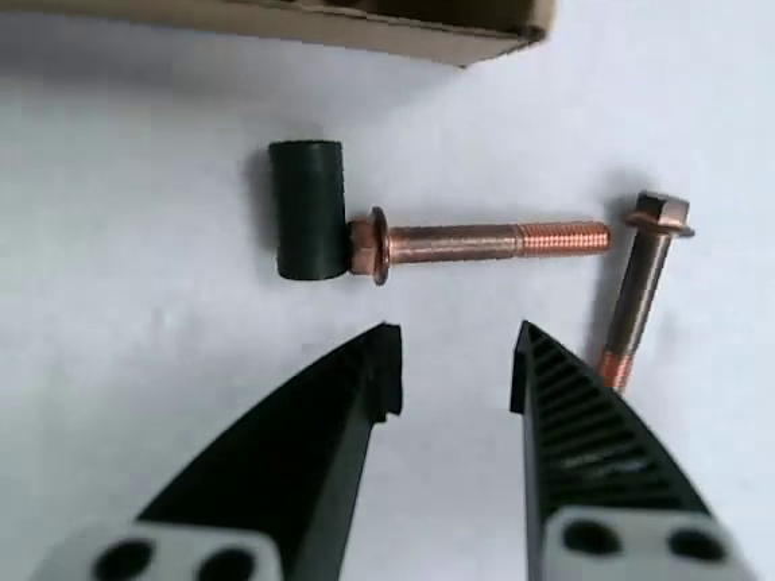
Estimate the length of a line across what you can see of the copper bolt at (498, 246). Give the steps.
Real span: about 7.3 cm
Edge pixels: (353, 246), (607, 246)
Span in pixels = 607 - 353 = 254 px
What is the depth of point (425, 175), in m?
0.168
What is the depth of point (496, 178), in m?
0.172
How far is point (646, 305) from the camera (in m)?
0.180
